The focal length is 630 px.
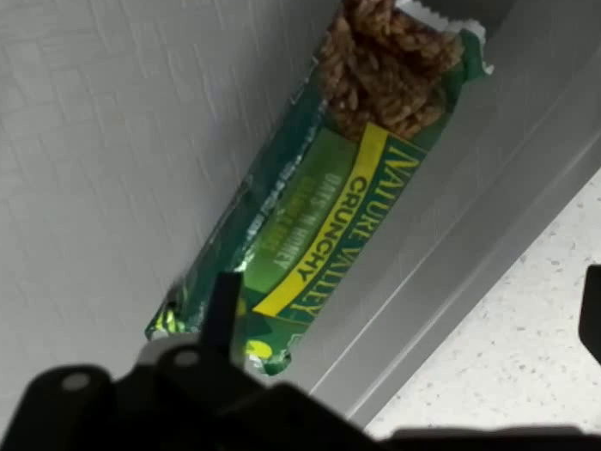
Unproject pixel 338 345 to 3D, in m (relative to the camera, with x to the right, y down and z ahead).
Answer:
(0.015, 0.047, 0.244)

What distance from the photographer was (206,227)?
202 mm

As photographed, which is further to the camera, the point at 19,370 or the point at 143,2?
the point at 19,370

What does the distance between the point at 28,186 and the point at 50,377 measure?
0.300ft

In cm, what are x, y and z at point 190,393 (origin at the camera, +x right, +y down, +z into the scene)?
(-1.8, 2.7, 10.2)

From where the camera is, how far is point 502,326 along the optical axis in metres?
0.264

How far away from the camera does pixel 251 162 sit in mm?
194

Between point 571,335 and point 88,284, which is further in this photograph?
point 571,335

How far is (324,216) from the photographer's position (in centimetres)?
18.0

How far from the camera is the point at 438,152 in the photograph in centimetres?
20.8

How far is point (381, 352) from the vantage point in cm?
23.7

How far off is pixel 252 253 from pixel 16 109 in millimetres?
76

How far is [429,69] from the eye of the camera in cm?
17.7

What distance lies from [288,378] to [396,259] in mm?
65

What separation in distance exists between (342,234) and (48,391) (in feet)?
0.335

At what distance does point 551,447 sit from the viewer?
91mm

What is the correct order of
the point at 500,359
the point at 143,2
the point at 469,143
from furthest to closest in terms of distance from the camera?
the point at 500,359 > the point at 469,143 > the point at 143,2

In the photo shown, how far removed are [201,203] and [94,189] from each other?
1.28 inches

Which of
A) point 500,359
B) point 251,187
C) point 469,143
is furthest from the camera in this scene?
point 500,359

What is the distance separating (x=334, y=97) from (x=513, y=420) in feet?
0.680

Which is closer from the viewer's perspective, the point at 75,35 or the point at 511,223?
the point at 75,35

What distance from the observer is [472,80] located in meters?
0.197

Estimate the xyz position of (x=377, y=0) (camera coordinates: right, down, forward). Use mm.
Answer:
(20, -59, 163)
